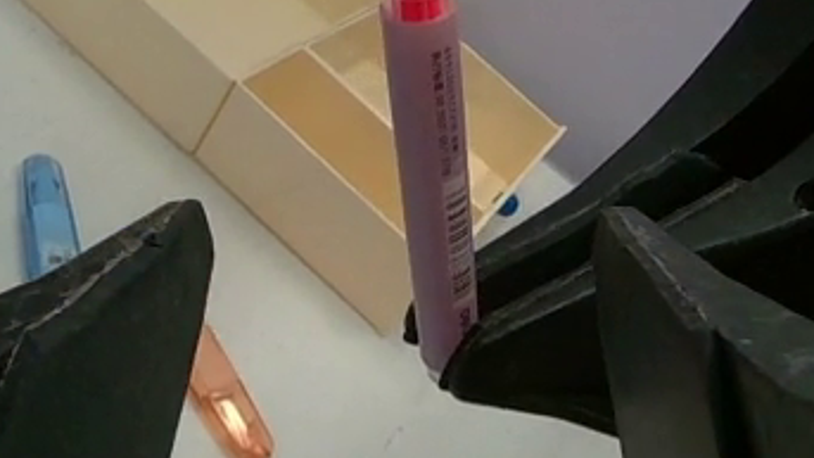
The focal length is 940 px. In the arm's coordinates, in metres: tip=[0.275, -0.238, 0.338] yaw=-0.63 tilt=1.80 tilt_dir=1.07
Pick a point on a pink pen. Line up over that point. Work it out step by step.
Pink pen: pixel (440, 302)
Going straight down, the gripper lands at: (397, 225)
Offset right in the picture ~ 0.014 m
Offset up in the picture ~ 0.001 m
Picture right, in the arm's axes = (cos(yaw), sin(yaw)) = (cos(-0.63), sin(-0.63)) = (0.808, -0.589)
Picture up, in the arm's axes = (-sin(yaw), cos(yaw)) = (0.589, 0.808)
Move = offset right * picture right + offset up * picture up = 0.014 * (0.808, -0.589) + 0.001 * (0.589, 0.808) = (0.012, -0.007) m
Goal = tip + move = (0.275, -0.238) + (0.012, -0.007) = (0.287, -0.245) m
Length of the move = sqrt(0.012**2 + (-0.007)**2) = 0.014 m
Lined up before the move (within 0.02 m)? 0.014 < 0.02, so yes
